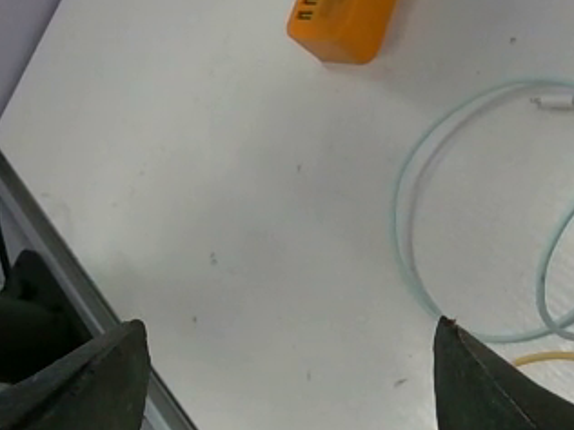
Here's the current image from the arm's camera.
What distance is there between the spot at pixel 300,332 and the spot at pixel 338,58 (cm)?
Somewhere around 16.3 cm.
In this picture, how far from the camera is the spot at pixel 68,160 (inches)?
Maybe 24.7 in.
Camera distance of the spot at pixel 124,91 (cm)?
Looks like 59.6 cm.
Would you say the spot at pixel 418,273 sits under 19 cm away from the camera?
no
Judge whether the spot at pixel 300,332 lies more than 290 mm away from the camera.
yes
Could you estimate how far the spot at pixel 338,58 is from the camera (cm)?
Close to 42.8 cm.
